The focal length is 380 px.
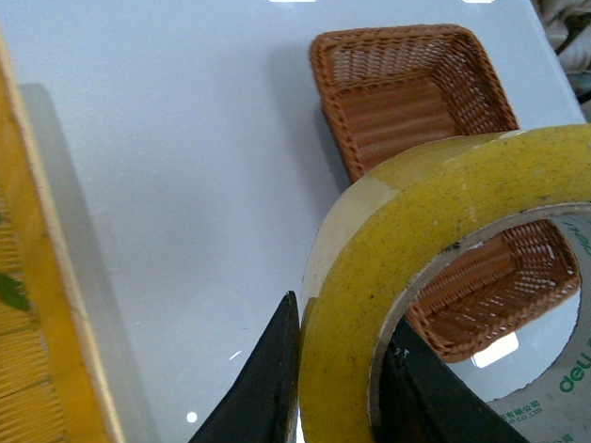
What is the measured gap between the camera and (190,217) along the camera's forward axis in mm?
353

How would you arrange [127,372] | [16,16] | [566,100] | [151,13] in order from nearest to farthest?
[127,372] < [16,16] < [151,13] < [566,100]

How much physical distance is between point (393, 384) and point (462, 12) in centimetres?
66.5

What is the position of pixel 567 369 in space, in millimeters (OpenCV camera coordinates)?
(86, 46, 116)

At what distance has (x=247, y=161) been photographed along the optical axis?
39.0 cm

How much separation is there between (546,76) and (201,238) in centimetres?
60.4

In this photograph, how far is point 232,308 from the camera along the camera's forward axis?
0.342 m

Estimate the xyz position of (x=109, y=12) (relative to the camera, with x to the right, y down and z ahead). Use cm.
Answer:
(-18.9, -21.2, 38.2)

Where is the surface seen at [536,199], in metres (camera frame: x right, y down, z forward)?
(0.046, -0.004, 0.071)

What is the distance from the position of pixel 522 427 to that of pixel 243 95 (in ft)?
1.250

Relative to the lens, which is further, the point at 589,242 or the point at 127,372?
the point at 127,372

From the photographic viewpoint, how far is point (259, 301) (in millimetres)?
352

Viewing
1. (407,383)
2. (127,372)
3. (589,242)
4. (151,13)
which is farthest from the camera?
(151,13)

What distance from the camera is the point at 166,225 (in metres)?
0.342

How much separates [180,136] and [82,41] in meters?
0.128

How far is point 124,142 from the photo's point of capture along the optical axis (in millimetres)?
350

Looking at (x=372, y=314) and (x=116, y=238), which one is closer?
(x=372, y=314)

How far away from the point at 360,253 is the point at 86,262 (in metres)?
0.300

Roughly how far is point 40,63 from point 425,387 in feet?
1.346

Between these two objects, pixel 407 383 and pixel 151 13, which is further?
pixel 151 13

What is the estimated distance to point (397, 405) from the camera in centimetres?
7.5

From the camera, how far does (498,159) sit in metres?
0.069

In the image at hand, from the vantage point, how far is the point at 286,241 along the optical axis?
0.379 m
